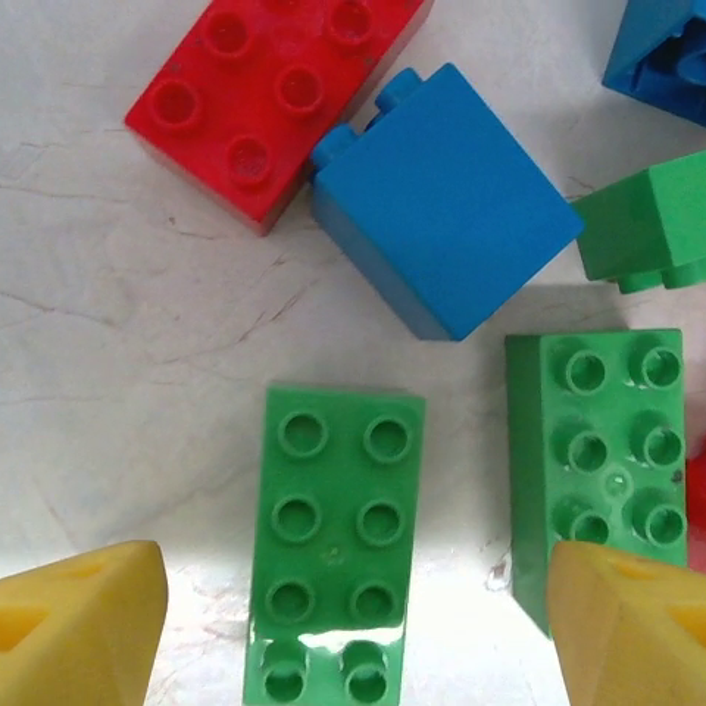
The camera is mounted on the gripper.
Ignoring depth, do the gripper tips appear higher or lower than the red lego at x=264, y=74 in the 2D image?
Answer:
lower
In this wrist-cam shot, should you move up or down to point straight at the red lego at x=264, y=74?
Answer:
up
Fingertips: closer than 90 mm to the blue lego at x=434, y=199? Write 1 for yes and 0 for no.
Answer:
1
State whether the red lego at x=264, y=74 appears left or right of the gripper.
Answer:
left
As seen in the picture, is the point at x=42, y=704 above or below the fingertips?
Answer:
below
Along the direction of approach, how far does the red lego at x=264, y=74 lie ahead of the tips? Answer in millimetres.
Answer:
51 mm
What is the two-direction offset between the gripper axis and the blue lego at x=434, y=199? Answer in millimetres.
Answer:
right 14 mm / up 53 mm
